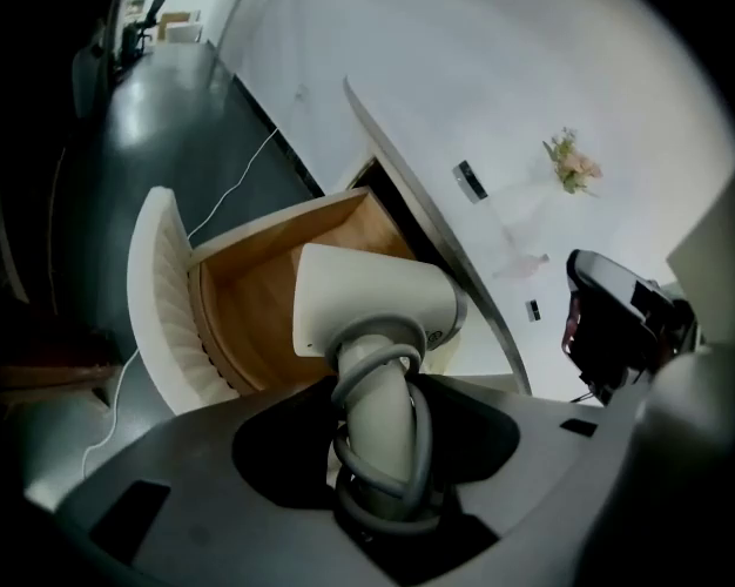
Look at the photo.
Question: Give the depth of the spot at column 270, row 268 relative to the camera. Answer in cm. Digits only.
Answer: 24.7

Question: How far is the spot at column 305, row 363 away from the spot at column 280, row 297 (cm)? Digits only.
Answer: 10.3

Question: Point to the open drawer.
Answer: column 264, row 284

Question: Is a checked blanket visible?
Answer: no

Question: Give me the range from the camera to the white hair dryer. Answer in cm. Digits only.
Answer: 8.4

